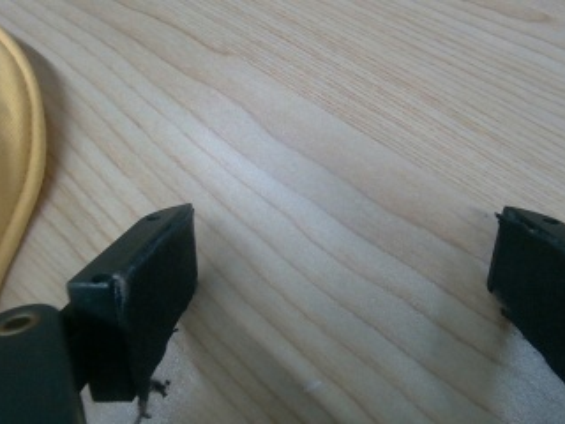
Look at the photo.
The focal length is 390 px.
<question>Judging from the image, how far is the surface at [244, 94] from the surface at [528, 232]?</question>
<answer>It's about 99mm.</answer>
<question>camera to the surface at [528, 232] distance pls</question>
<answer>Roughly 74mm.</answer>
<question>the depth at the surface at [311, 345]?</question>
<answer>Roughly 95mm.</answer>
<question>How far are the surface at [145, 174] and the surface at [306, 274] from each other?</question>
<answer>Best guess: 59mm.</answer>
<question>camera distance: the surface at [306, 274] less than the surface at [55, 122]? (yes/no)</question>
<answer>Yes.</answer>
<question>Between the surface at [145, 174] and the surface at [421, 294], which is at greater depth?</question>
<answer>I think the surface at [145, 174].</answer>
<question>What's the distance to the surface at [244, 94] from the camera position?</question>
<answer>I'd estimate 136mm.</answer>
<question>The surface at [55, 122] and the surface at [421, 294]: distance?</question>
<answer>Somewhere around 129mm.</answer>
